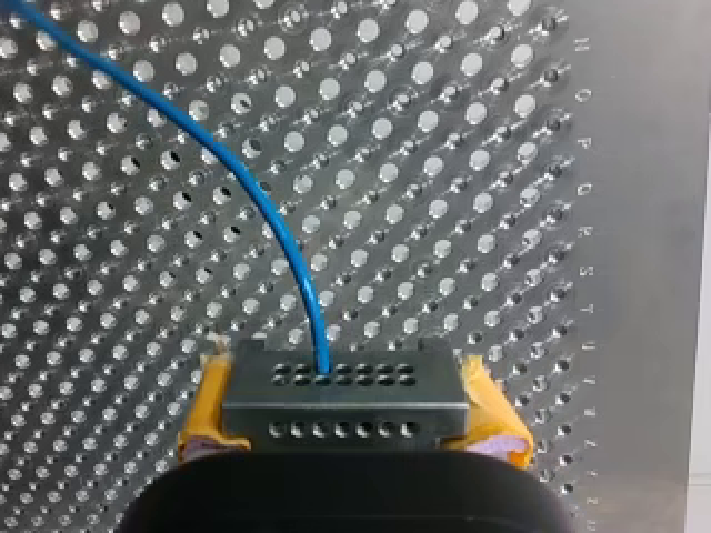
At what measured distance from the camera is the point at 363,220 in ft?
1.030

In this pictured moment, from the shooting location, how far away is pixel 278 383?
0.379 feet

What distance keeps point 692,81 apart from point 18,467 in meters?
0.418

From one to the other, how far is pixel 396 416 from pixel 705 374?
0.917 feet

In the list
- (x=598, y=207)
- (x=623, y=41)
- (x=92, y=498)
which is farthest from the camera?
(x=92, y=498)

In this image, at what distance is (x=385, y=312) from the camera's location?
0.335 metres

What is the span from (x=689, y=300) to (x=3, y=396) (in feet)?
1.219

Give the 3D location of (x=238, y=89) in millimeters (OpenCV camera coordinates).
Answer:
(-51, -77, 294)

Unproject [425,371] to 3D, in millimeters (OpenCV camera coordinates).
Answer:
(12, 19, 117)

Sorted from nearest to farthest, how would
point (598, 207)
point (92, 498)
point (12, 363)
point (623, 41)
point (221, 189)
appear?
point (623, 41) → point (598, 207) → point (221, 189) → point (12, 363) → point (92, 498)

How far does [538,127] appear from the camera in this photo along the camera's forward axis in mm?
288

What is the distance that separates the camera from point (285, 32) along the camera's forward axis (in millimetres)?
282

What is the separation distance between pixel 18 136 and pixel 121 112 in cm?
5.4

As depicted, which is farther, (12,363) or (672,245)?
(12,363)

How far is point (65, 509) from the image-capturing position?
0.418 metres

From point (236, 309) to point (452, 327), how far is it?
0.110m

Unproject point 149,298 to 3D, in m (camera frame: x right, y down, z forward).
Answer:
(-0.107, 0.017, 0.345)

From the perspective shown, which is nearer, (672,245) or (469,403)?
(469,403)

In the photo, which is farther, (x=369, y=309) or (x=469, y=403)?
(x=369, y=309)

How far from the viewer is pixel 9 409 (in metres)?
0.388

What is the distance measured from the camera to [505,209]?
30.4cm

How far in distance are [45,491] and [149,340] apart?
0.145m

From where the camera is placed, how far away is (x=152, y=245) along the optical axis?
333mm
